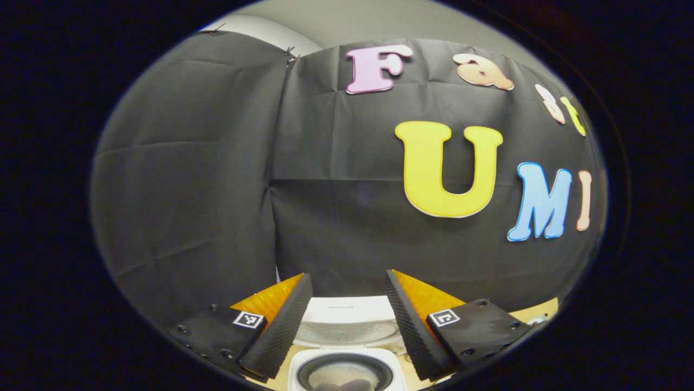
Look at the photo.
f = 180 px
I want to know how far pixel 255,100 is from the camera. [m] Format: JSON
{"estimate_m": 0.580}
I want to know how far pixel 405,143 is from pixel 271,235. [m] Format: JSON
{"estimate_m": 0.696}
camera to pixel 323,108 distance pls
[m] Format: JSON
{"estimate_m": 0.622}
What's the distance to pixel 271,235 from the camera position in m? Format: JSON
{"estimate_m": 0.723}
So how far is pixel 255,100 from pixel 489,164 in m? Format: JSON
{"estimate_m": 0.964}
